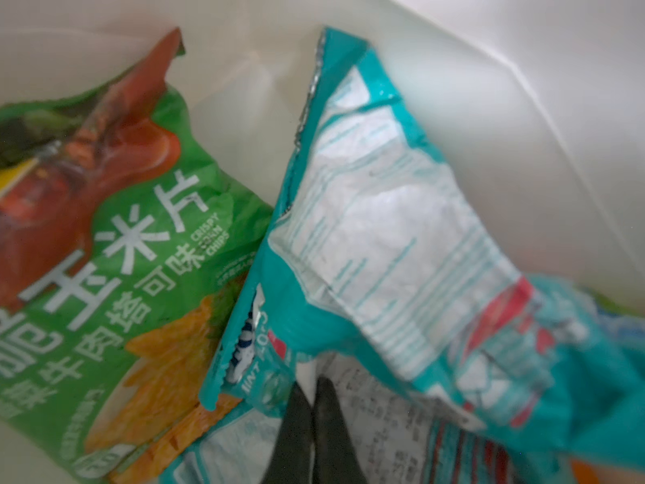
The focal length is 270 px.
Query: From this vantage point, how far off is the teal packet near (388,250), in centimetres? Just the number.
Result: 6.3
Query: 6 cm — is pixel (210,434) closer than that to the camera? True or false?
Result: False.
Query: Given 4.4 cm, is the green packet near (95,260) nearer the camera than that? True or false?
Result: False.
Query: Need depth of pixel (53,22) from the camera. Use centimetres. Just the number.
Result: 6.5
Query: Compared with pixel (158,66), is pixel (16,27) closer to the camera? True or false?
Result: True.
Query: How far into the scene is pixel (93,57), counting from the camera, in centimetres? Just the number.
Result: 7.8
